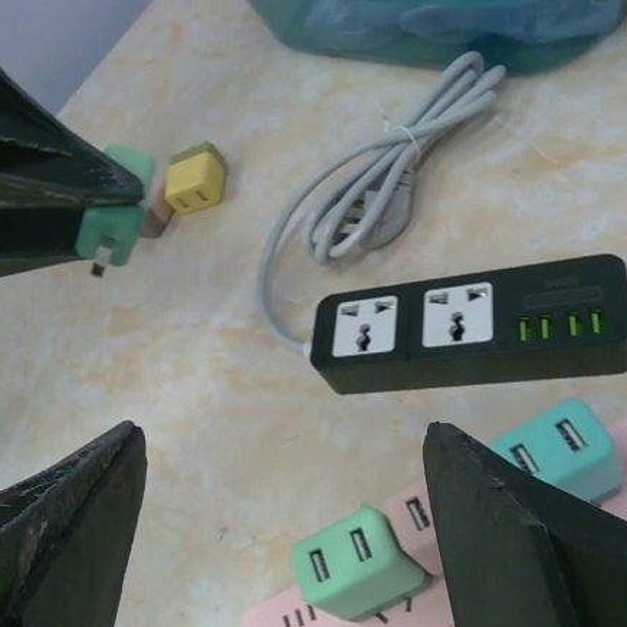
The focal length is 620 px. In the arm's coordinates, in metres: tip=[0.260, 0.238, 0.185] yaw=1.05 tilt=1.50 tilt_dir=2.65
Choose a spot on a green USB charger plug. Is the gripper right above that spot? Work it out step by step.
Green USB charger plug: at (357, 575)
Spot straight below the gripper: (409, 553)
Gap right in the picture ~ -0.020 m
Gap up in the picture ~ -0.006 m
Picture right, in the arm's axes = (cos(yaw), sin(yaw)) = (cos(1.05), sin(1.05)) = (0.498, 0.867)
Picture up, in the arm's axes = (-sin(yaw), cos(yaw)) = (-0.867, 0.498)
Move = gap right * picture right + gap up * picture up = -0.020 * (0.498, 0.867) + (-0.006) * (-0.867, 0.498) = (-0.005, -0.020) m
New position = tip + move = (0.260, 0.238) + (-0.005, -0.020) = (0.255, 0.218) m
Length of the move = sqrt((-0.005)**2 + (-0.020)**2) = 0.021 m
Lined up (within 0.02 m)? 0.021 >= 0.02, so no
